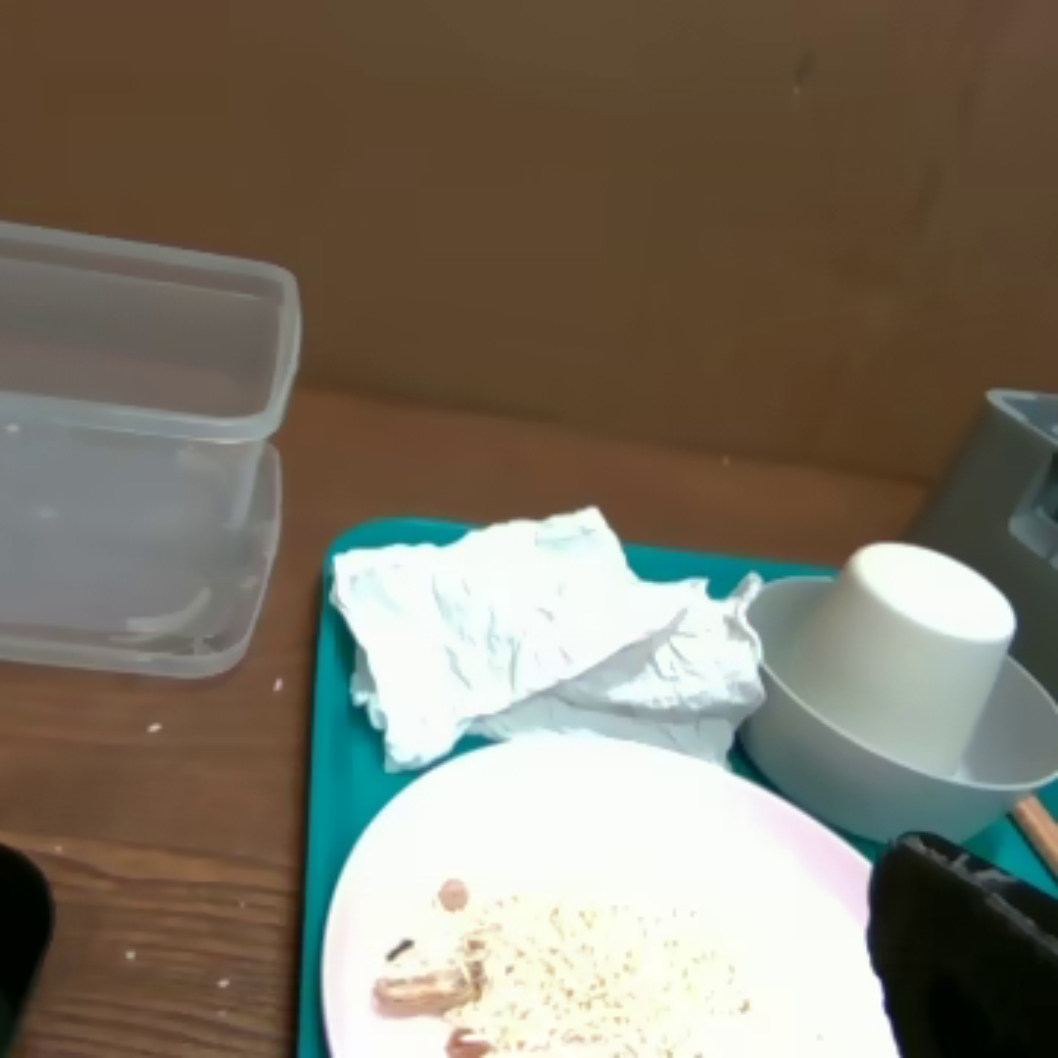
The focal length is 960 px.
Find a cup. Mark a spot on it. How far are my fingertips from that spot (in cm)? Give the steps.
Where the fingertips would meet: pixel (415, 870), depth ≈ 9.5 cm
Cup: pixel (891, 659), depth ≈ 32.4 cm
Ahead = object depth - fingertip depth = 32.4 - 9.5 = 22.9 cm
Right of the fingertips ≈ 16.0 cm
Down from the fingertips ≈ 0.9 cm
Straight-line distance = √(ahead² + right² + down²) = √(22.9² + 16.0² + 0.9²) = 28.0 cm
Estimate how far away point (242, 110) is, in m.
0.534
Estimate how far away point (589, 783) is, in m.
0.323
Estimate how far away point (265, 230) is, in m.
0.570
